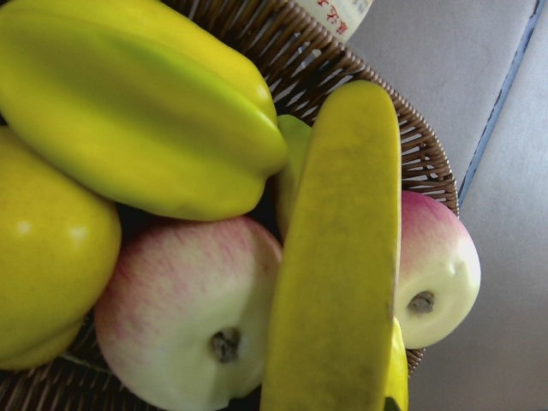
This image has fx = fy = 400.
Question: What depth does the camera see the spot at pixel (278, 186) at? Report lengths in centimeters. Just the number.
Answer: 17.5

Question: I wonder if the spot at pixel (76, 54) is further away from the camera than the spot at pixel (485, 93). (yes/no)
Answer: No

Question: How far back from the lens is the spot at pixel (284, 83)? Report lengths in centimeters. Just the number.
Answer: 18.3

Question: Can you measure the spot at pixel (477, 208) to the spot at pixel (76, 54)? Report lengths in centimeters. Just the number.
Answer: 31.2

